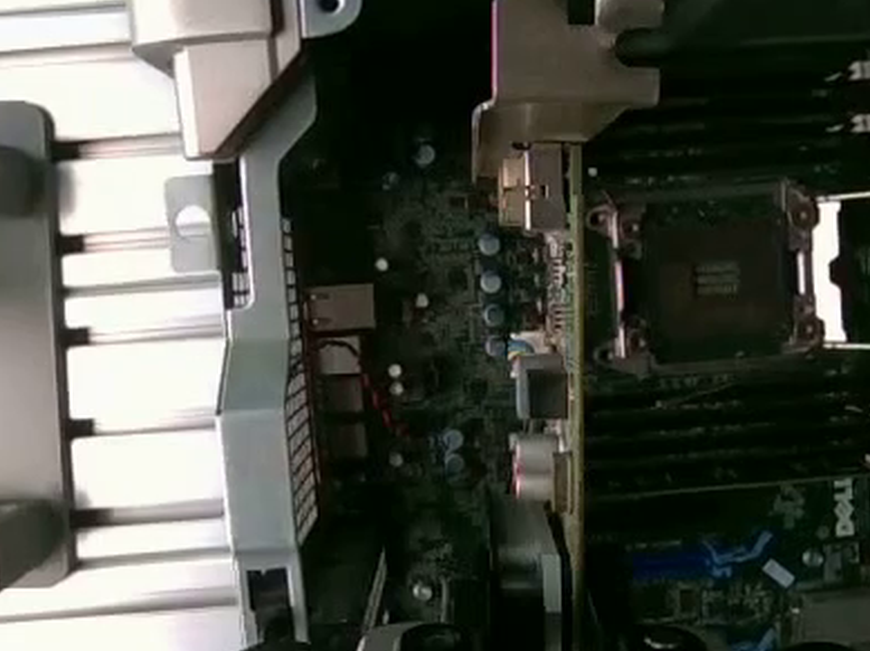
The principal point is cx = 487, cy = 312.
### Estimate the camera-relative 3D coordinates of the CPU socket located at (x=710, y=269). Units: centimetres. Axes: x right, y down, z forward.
9.1, -1.8, 36.0

